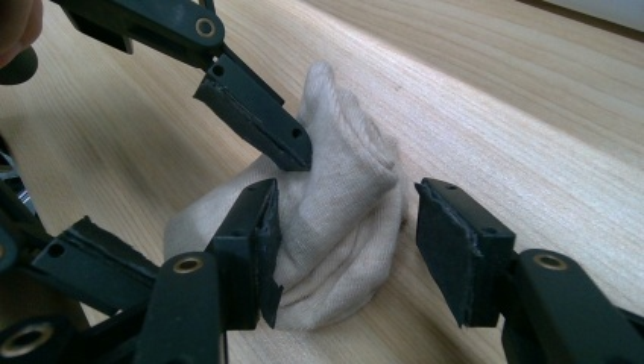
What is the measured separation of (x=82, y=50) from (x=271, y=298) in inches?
9.15

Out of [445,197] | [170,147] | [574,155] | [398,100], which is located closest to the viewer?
[445,197]

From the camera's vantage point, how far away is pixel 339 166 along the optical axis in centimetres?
8.1

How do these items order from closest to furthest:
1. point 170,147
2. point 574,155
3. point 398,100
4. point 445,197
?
point 445,197 < point 574,155 < point 398,100 < point 170,147

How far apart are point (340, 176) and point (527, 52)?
4.04 inches

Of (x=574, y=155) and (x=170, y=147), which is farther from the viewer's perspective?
(x=170, y=147)

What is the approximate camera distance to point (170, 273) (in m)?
0.06

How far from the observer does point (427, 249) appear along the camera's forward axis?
0.08 metres

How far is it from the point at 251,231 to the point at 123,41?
83mm

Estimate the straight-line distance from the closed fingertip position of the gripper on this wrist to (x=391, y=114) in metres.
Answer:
0.04

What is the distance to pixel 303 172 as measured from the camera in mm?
99

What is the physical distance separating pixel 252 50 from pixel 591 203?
158 millimetres

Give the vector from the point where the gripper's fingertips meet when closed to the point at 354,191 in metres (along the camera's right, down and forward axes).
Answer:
(-0.001, -0.004, -0.031)

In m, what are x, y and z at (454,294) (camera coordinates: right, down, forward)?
(0.029, 0.024, 0.071)

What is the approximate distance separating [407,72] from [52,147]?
0.20 m

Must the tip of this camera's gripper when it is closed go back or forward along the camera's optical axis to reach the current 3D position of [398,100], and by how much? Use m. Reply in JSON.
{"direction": "forward", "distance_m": 0.024}

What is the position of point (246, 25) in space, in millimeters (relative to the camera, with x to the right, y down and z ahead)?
(-41, -86, 180)

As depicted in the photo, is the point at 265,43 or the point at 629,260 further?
the point at 265,43

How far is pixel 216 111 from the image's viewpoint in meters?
0.10

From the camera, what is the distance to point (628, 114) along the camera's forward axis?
11.0cm

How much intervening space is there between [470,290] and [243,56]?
15.4 cm

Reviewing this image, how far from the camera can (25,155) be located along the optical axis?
19.0 centimetres

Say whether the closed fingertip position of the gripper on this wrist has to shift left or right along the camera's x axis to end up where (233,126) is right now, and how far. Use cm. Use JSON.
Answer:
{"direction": "left", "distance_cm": 3.5}

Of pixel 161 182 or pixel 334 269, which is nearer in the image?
pixel 334 269

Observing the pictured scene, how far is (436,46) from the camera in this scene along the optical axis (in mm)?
141

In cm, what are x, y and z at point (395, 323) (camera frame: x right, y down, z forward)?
(2.4, 4.6, 10.5)

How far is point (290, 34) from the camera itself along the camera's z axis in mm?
168
